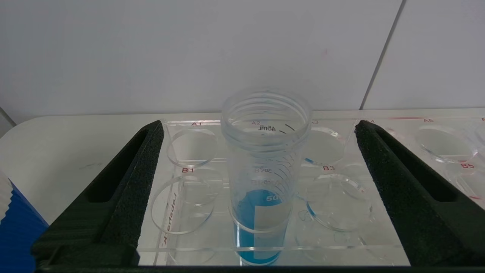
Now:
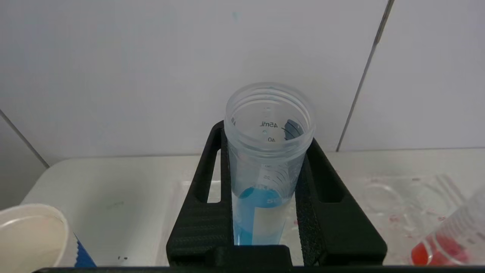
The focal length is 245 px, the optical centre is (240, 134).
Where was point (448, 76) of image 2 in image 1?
out of view
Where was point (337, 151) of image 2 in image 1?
[361, 109]
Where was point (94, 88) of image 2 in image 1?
[56, 17]
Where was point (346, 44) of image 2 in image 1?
out of view
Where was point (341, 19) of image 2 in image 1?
out of view
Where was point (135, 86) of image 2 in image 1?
[109, 15]
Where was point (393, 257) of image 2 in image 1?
hidden
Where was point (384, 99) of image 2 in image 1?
[422, 36]
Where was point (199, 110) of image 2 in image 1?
[190, 52]
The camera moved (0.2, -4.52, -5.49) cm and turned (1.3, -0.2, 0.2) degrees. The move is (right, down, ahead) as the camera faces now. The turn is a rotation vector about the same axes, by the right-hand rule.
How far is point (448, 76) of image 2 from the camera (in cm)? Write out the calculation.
In image 1: out of view, so can't triangulate
Estimated depth ≈ 25.6 cm
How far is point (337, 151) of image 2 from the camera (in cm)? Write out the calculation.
In image 1: (361, 109)
Lens distortion: small
Corrected for the turn = (361, 109) rotated by (-1.3, 0.2, -0.2) degrees = (362, 114)
Disparity in y = 114 - 151 = -37 px
Pixels from centre = 114 - 134 = -20 px
Depth = (focal length · move down - pixels from centre · move ahead) / disparity = (245 · (-4.52) - (-20) · (-5.49)) / (-37) = (-1107.4 - 109.8) / (-37) = -1217.2 / (-37) = 32.9 cm
